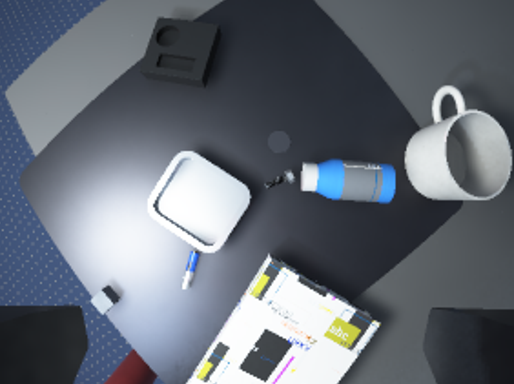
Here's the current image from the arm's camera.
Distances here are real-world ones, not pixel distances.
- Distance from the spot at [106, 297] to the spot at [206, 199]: 16.5 cm
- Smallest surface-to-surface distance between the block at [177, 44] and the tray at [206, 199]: 7.8 cm
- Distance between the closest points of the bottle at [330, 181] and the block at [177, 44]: 14.1 cm
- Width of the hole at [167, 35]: 2.9 cm
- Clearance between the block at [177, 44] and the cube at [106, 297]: 25.4 cm
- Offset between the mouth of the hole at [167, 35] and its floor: 1.3 cm
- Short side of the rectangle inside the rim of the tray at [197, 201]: 7.0 cm
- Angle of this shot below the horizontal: 89°
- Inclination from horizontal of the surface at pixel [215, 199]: 0°
